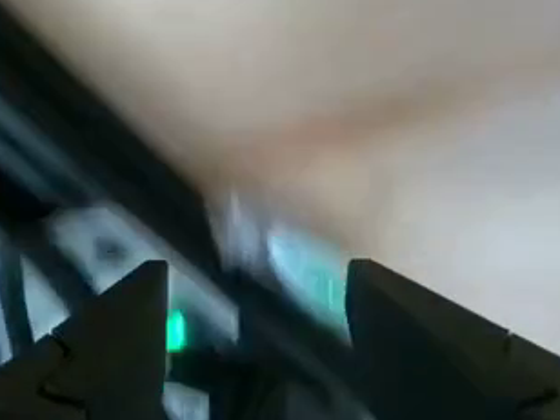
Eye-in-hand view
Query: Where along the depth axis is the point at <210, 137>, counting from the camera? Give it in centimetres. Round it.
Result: 15 centimetres
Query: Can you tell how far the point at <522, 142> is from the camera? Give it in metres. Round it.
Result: 0.12 metres
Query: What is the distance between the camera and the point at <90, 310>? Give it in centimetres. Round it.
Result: 8 centimetres
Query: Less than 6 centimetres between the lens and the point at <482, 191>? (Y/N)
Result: N
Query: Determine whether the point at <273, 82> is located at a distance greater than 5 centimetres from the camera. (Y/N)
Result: Y
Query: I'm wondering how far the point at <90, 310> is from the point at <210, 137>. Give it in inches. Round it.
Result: 3 inches
